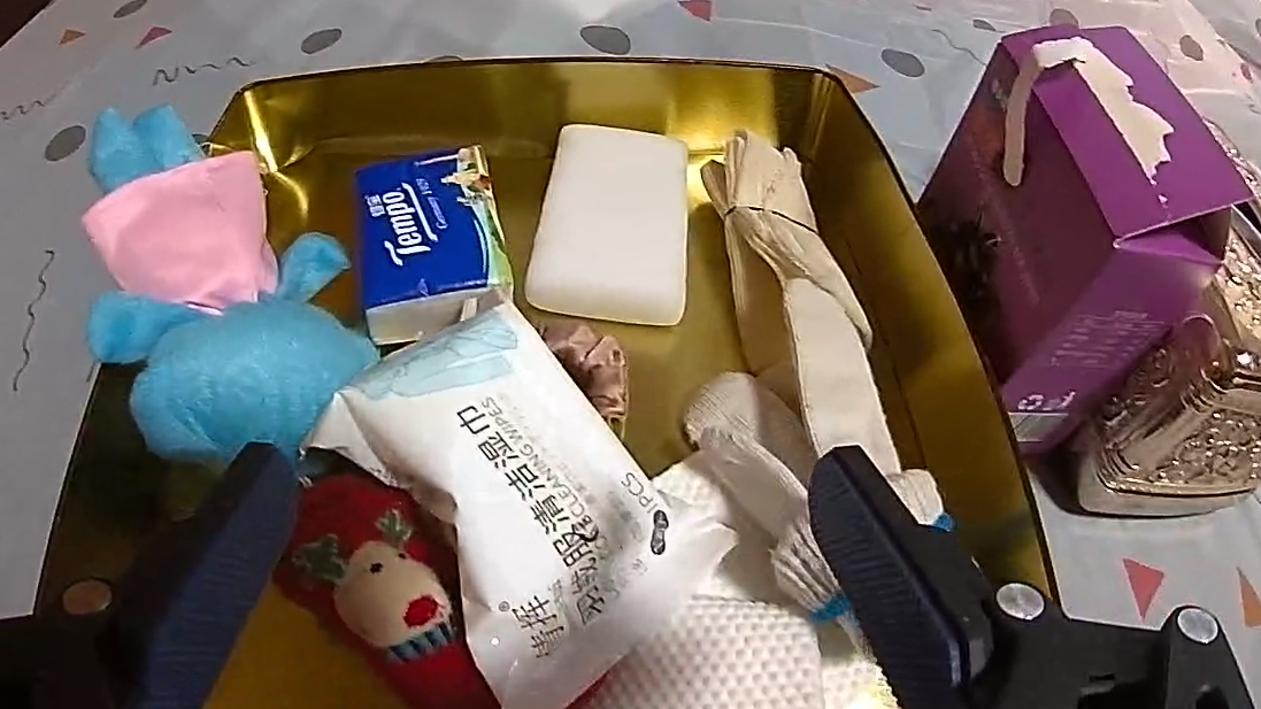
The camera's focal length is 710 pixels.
### Looking from the bottom of the picture upward, is the reindeer sock located at <396, 609> seen later than the blue plush toy?
no

### If this photo were flipped top to bottom, which half would the Tempo tissue pack appear in, left or right?
left

### If each half of the frame held a separate inventory, which half's inventory, left or right, would be missing the purple box located at <1074, 230>?
left

### If the arm reached for the image centre instead of the purple box located at <1074, 230>, which way would it need to shift to reach the purple box located at <1074, 230>, right or left?
right

### If both were identical tools, which would look larger to this wrist camera, the reindeer sock located at <396, 609> or the Tempo tissue pack?
the reindeer sock

